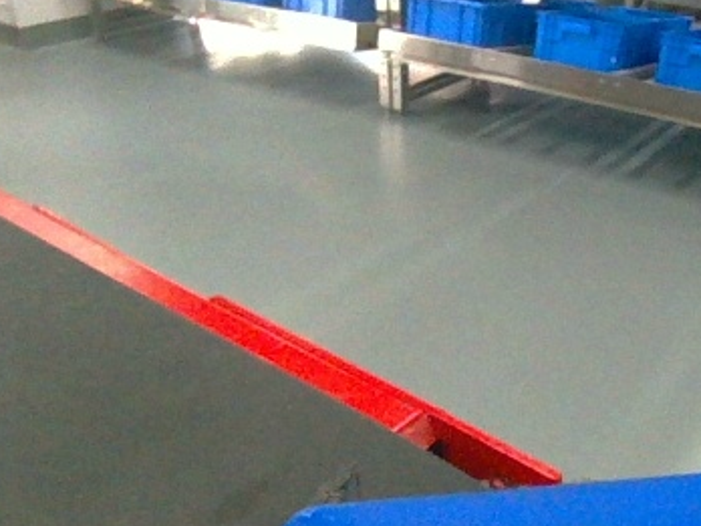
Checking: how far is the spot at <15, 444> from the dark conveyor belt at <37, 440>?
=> ~1.2 cm
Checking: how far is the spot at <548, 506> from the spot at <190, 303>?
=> ~62.2 cm
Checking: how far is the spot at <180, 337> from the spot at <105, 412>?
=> ~8.9 cm
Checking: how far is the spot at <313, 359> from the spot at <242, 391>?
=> ~5.8 cm
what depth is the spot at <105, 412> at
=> ~55.5 cm
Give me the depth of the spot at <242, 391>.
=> ~56.0 cm
